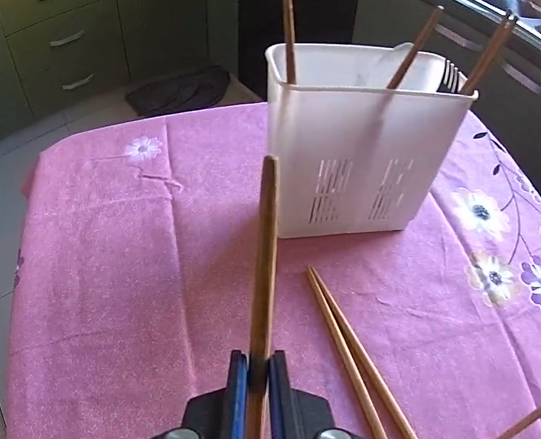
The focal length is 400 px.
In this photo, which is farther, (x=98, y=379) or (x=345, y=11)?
(x=345, y=11)

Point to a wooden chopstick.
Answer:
(268, 256)

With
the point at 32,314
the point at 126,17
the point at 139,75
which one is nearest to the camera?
the point at 32,314

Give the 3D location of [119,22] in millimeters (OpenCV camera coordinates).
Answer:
(-621, -852, 1439)

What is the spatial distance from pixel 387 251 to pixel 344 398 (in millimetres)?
144

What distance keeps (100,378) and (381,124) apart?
0.272 m

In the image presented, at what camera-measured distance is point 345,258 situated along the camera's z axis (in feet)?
1.121

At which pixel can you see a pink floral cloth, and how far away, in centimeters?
(130,294), 30.8 centimeters

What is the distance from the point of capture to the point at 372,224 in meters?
0.349

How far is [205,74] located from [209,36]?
0.193 metres

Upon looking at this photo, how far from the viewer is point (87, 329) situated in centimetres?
28.4

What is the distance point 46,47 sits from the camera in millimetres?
1306

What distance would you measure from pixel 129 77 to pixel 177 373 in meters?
1.705

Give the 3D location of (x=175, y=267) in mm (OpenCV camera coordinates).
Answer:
(-80, 40, 327)

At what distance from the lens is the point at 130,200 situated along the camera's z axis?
0.374 metres

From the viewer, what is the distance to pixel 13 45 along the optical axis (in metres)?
1.202

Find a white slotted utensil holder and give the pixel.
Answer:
(362, 165)

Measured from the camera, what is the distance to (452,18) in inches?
28.62

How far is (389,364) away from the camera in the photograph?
28.0 centimetres

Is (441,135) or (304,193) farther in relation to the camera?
(304,193)
